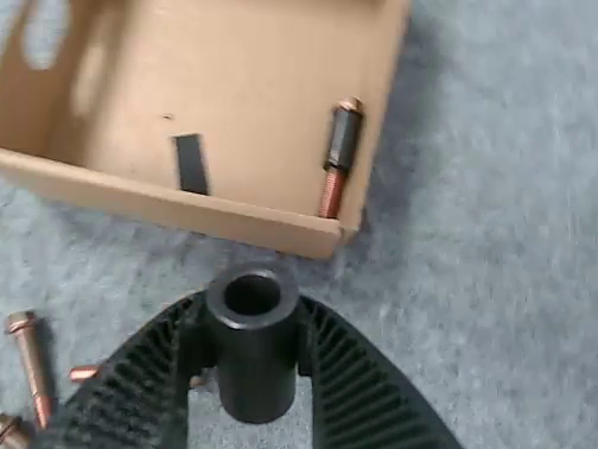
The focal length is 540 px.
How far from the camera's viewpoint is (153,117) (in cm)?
33.0

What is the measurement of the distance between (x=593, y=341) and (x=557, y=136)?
125 millimetres

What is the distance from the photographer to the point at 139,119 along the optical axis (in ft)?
1.081

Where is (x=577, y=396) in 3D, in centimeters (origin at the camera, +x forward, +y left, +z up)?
(29.4, -15.1, -9.3)

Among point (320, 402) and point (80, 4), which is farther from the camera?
point (80, 4)

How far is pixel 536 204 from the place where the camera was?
0.324 m

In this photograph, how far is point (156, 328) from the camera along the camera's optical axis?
116 millimetres

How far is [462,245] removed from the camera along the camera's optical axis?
0.315 m

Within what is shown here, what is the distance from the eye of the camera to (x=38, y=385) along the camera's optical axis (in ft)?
0.934

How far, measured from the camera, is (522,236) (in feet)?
1.043

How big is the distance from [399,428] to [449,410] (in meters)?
0.219

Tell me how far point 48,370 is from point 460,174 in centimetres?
26.3

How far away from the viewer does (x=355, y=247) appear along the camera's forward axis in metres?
0.313

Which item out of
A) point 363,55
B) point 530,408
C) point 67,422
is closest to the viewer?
point 67,422

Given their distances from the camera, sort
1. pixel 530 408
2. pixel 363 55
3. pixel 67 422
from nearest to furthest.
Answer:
1. pixel 67 422
2. pixel 530 408
3. pixel 363 55

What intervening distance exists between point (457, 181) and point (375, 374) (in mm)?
243

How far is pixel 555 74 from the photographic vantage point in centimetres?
35.1

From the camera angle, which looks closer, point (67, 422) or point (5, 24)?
point (67, 422)

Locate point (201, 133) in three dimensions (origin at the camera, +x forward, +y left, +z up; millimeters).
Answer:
(328, 60, 55)

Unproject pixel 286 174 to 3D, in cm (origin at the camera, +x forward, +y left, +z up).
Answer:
(32.1, 0.7, 3.0)

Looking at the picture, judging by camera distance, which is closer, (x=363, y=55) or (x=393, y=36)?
(x=393, y=36)

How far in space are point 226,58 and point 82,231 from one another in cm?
13.7

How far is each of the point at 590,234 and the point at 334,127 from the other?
162 millimetres
